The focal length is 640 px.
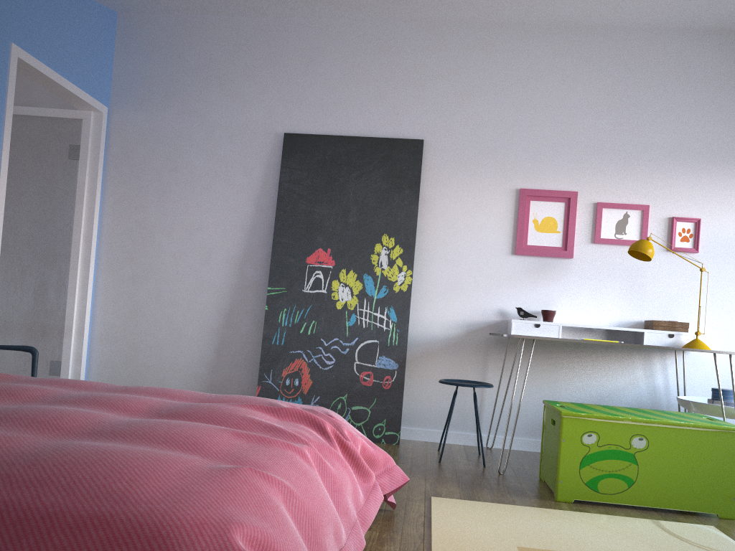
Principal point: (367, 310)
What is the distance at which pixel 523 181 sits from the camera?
422 centimetres

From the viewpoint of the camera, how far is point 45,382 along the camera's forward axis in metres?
2.18

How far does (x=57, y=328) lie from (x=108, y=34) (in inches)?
81.8

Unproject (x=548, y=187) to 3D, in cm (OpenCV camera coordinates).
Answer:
(120, -81, 420)

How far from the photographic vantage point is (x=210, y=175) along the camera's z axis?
4435 mm

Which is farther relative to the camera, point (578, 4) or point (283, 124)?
point (283, 124)

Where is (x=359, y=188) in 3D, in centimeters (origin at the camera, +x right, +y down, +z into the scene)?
(-5, -82, 426)

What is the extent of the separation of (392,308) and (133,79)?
8.12 feet

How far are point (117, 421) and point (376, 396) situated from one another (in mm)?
2600

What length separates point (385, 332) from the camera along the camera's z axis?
13.5 ft

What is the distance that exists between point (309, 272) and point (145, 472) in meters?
3.11

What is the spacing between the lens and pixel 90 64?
4.23 meters

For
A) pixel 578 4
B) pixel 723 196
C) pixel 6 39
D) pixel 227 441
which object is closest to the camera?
pixel 227 441

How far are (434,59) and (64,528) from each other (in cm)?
401

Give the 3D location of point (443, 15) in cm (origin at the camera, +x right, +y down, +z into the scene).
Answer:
(49, -191, 412)

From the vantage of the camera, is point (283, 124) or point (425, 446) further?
point (283, 124)

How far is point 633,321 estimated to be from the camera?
163 inches

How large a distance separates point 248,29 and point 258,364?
2341mm

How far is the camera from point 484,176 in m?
4.25

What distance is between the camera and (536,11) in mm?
3900

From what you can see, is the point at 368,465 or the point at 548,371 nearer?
the point at 368,465

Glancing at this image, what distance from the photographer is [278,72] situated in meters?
4.41

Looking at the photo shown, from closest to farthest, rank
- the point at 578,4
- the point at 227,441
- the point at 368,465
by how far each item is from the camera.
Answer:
the point at 227,441 < the point at 368,465 < the point at 578,4
